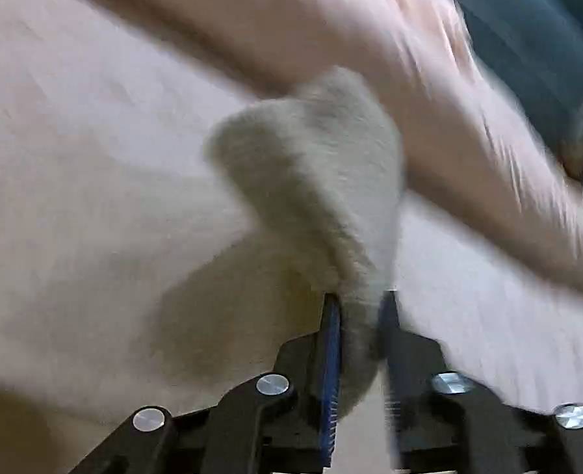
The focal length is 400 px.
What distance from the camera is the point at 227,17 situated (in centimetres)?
52.7

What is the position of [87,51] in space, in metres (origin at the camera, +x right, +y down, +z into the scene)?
(-0.246, -0.205, 0.389)

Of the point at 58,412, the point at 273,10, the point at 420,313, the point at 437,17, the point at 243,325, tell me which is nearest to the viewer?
the point at 58,412

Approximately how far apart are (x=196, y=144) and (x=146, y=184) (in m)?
0.09

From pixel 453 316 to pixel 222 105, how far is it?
0.40 m

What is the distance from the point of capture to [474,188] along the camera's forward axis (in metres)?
0.68

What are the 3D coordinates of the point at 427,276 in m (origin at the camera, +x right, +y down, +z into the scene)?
(0.177, 0.054, 0.504)

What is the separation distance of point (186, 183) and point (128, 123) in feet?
0.29

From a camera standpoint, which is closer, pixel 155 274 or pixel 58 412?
pixel 58 412

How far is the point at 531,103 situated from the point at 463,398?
197.7 centimetres

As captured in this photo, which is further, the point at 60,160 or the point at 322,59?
the point at 322,59

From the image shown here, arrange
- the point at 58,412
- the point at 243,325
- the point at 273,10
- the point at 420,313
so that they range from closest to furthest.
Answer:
the point at 58,412 → the point at 243,325 → the point at 420,313 → the point at 273,10

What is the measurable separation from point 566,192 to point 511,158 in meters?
0.21

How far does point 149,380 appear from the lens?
247 millimetres

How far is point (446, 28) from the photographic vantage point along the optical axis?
2.867 ft

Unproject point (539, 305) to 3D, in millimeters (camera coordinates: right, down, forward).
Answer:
(464, 139, 655)

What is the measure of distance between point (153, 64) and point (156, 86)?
0.153 feet

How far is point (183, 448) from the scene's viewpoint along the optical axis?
6.8 cm

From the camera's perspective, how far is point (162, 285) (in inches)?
11.73

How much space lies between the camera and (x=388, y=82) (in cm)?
57.9

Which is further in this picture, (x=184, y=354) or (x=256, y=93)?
(x=256, y=93)

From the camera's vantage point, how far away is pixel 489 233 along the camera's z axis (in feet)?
2.37

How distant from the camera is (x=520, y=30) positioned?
1.38m
